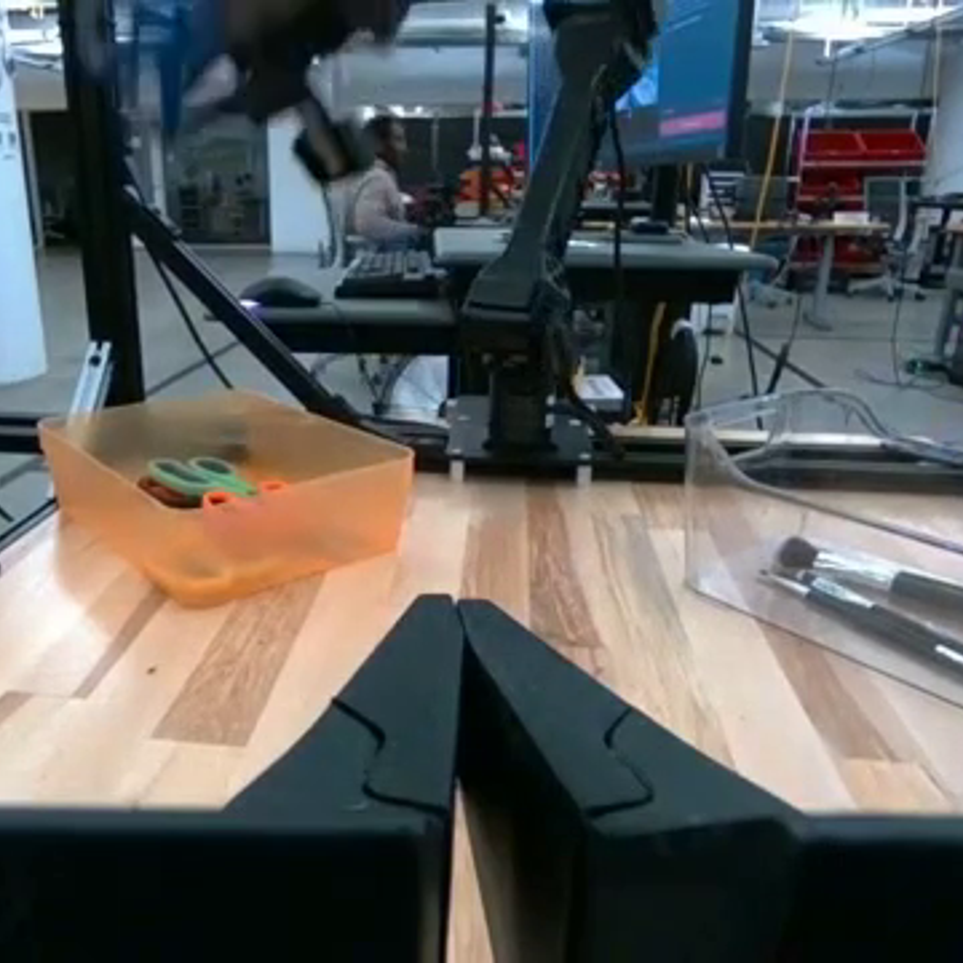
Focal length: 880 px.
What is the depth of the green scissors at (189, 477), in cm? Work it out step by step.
Actual size ≈ 6.7 cm
Edge pixels: (153, 477), (242, 477)
Size in the image = 242 - 153 = 89 px
Distance = focal length * actual size / size in the image = 880 * 6.7 / 89 = 66.2 cm
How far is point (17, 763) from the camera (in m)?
0.383
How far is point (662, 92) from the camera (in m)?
1.117
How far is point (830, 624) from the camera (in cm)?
49.7
